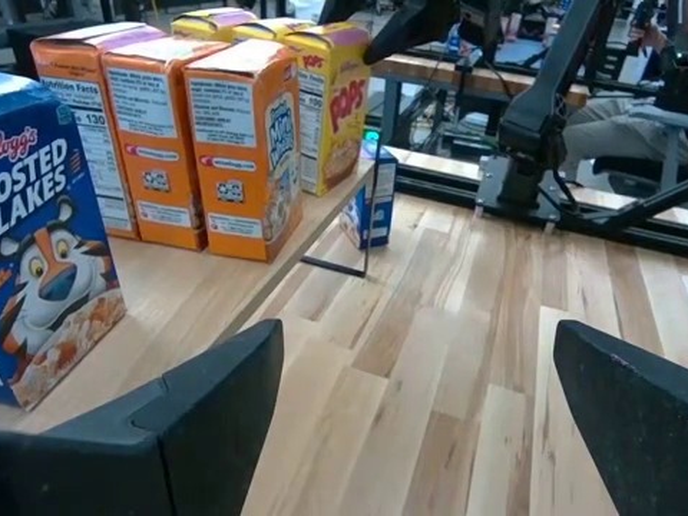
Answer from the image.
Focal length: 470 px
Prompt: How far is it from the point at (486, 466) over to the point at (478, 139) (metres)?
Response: That's roughly 2.497 m.

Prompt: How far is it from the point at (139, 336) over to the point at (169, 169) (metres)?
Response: That's roughly 0.100 m.

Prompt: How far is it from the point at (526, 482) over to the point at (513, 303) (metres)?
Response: That's roughly 0.229 m.

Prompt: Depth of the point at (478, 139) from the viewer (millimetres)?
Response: Its depth is about 2613 mm.

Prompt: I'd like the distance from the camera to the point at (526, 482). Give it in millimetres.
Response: It's about 346 mm away.

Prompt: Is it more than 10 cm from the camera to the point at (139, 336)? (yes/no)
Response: yes

